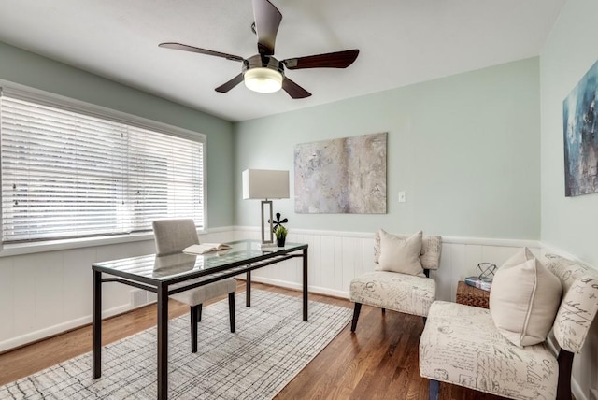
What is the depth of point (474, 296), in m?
2.13
